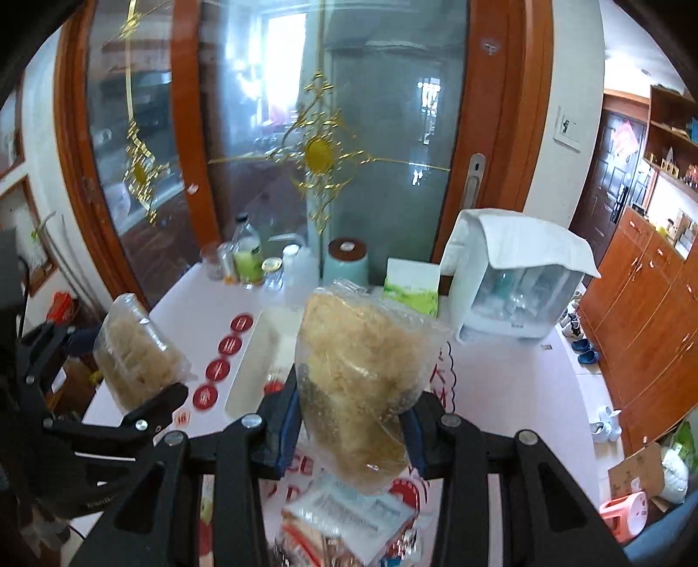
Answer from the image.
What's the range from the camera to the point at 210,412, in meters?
Around 0.414 m

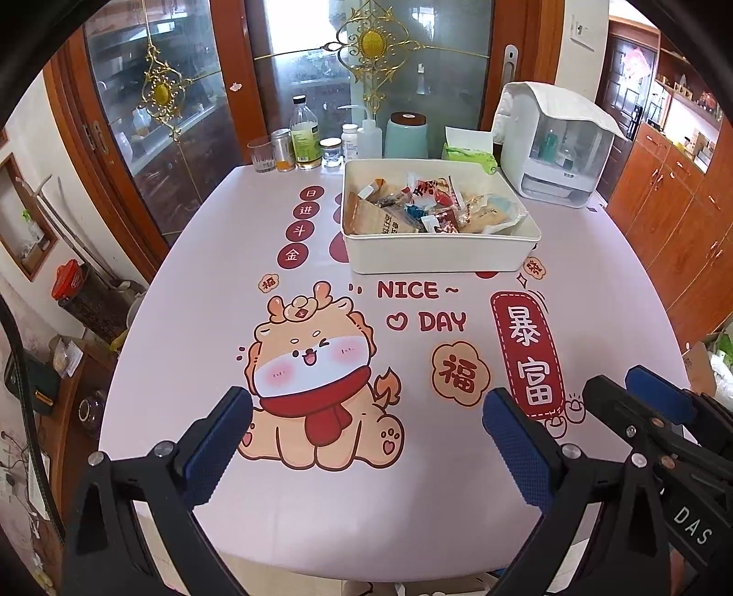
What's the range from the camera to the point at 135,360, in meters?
Around 0.353 m

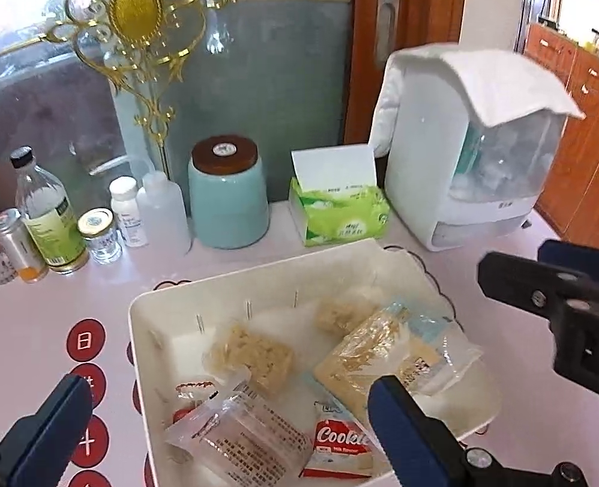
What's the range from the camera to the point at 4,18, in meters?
Around 0.281 m

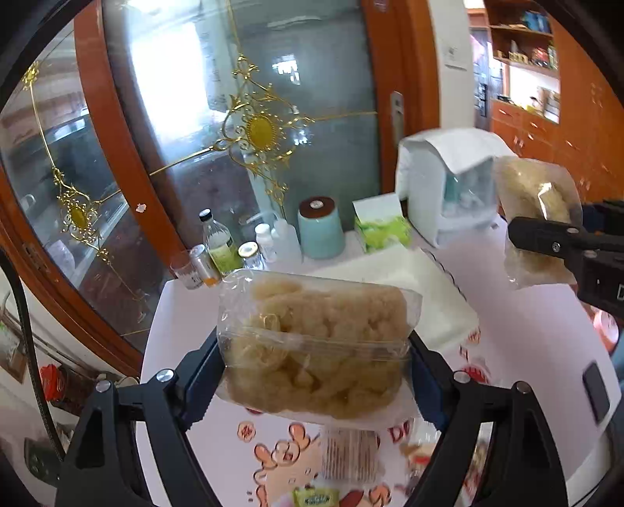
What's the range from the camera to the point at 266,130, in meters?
Around 0.476 m

